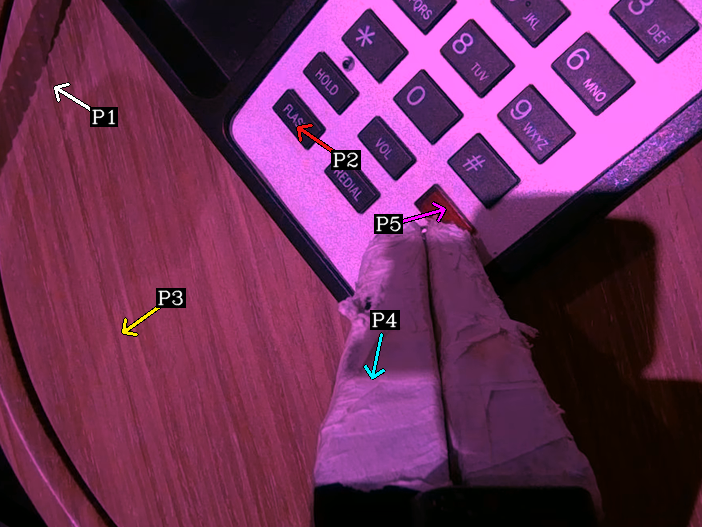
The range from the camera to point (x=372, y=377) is 8 cm.
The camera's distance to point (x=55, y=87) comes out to 21 cm.
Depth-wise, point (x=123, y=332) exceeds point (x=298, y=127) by 6 cm.
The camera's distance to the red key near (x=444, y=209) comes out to 13 cm.
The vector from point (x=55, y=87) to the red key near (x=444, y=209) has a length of 17 cm.
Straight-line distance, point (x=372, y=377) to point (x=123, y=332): 15 cm.
